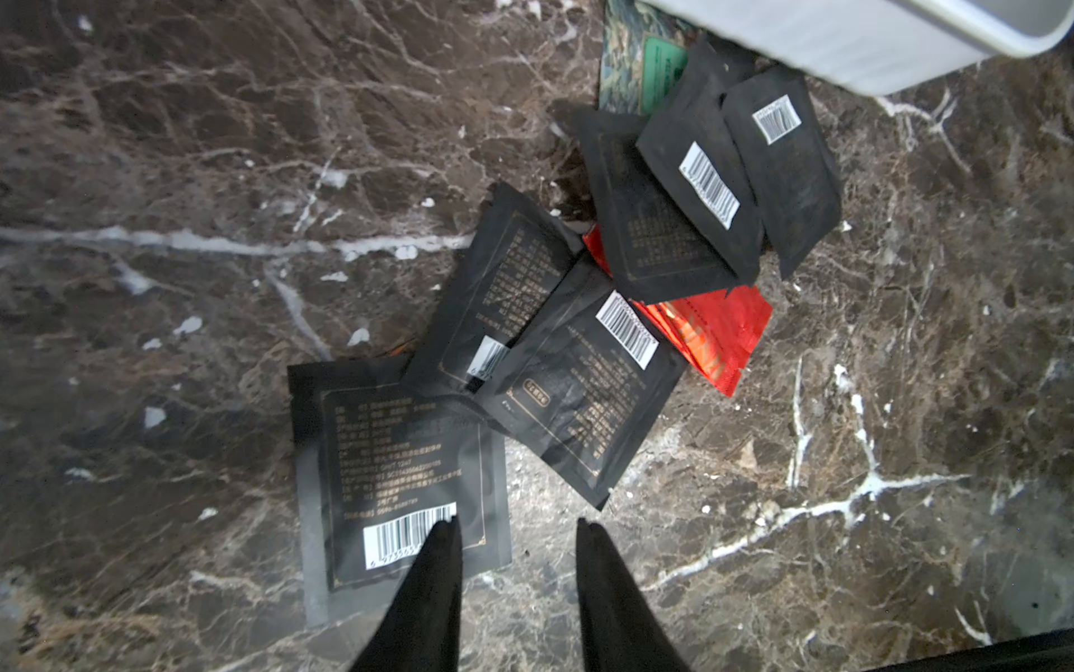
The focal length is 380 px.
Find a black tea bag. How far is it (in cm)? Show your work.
Position in the image: (579, 388)
Opposite edges: (537, 454), (640, 317)
Size in the image = √((640 − 537)² + (454 − 317)²) = 171 px
Real size ≈ 7.7 cm
Depth = focal length × real size / size in the image = 380 × 7.7 / 171 = 17.1 cm
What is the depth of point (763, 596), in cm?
21.2
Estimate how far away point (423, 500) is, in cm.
15.2
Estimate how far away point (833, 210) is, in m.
0.208
